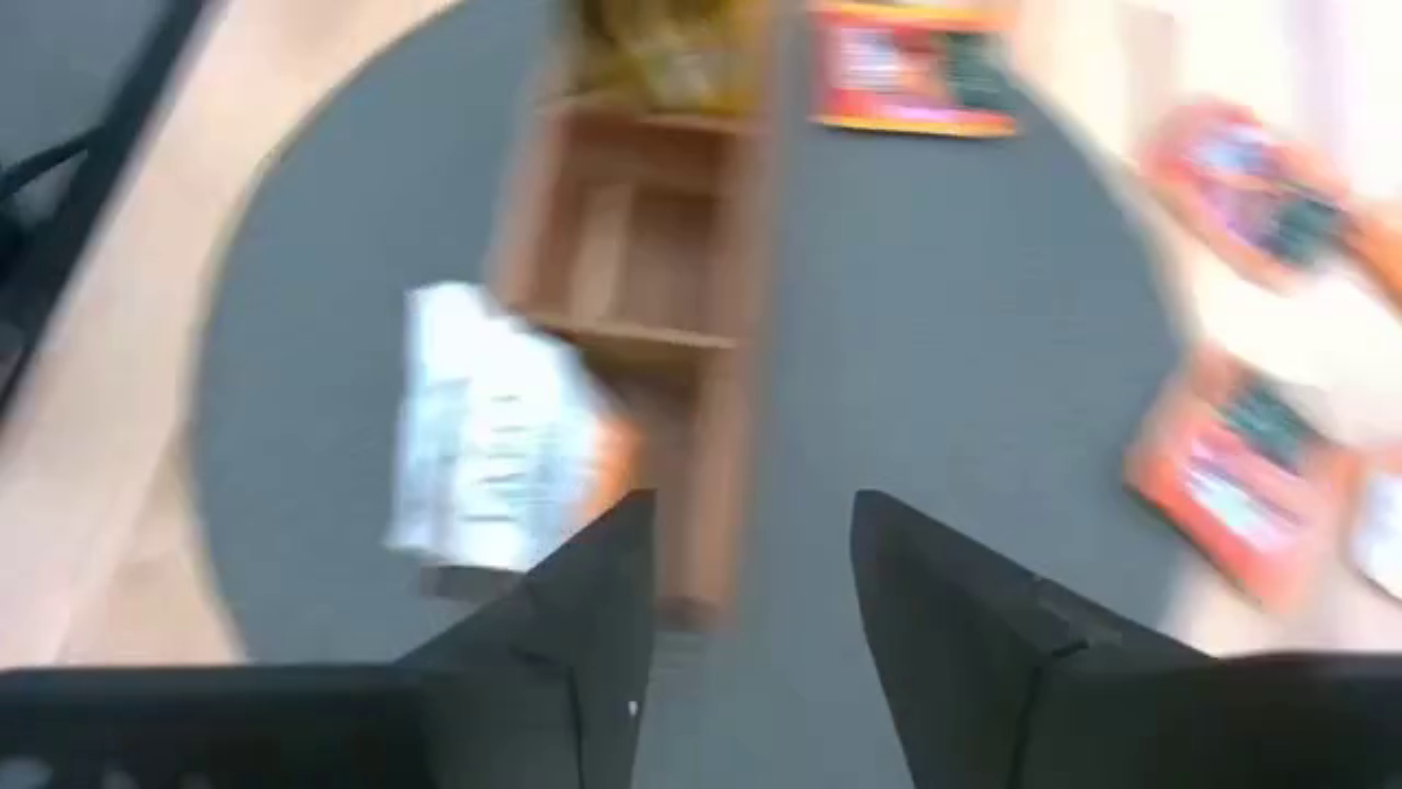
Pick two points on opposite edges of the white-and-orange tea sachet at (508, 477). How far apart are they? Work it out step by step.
Actual size ≈ 7.0 cm
Endpoints: (500, 570), (522, 321)
Size in the image = sqrt((522 - 500)^2 + (570 - 321)^2) = 250 px
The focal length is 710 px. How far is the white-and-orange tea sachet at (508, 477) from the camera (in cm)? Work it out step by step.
Distance from the camera = focal length * actual size / size in the image = 710 * 7.0 / 250 = 19.9 cm
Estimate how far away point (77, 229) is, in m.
0.26
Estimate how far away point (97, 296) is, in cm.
25.1
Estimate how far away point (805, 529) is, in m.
0.25
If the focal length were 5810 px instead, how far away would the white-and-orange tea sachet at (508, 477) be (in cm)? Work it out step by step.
Distance from the camera = focal length * actual size / size in the image = 5810 * 7.0 / 250 = 162.7 cm
